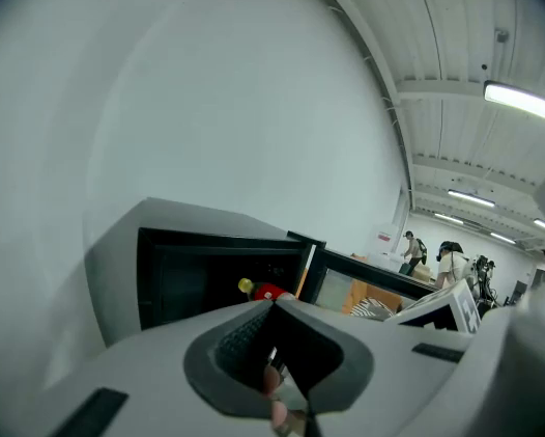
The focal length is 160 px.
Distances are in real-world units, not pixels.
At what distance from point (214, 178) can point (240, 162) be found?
0.400 ft

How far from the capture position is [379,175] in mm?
1639

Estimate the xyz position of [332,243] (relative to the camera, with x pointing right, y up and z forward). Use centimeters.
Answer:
(48.5, -20.1, 122.1)

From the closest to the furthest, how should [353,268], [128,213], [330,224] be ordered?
[353,268]
[128,213]
[330,224]

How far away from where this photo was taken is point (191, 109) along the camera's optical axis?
42.1cm

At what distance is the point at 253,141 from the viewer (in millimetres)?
597

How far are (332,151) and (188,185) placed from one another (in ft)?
2.849

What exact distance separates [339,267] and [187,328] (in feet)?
1.151

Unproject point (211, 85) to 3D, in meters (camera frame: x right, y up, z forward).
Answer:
(-0.208, 0.465, 0.433)

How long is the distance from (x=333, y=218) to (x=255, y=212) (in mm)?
689

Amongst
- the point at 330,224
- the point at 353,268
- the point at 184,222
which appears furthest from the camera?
the point at 330,224

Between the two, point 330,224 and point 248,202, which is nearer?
point 248,202

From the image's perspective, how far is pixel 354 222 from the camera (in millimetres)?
1420

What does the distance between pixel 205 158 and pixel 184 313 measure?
24.08 inches

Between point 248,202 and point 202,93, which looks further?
point 248,202

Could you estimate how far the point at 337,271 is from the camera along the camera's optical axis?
1.142 ft

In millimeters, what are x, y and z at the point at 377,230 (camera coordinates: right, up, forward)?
(1561, -176, 2079)

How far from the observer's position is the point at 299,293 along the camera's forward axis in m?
0.382

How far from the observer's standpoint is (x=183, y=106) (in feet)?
1.324

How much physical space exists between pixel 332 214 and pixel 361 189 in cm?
52.0

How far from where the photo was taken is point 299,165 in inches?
31.09

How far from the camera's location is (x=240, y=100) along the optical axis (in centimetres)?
51.5
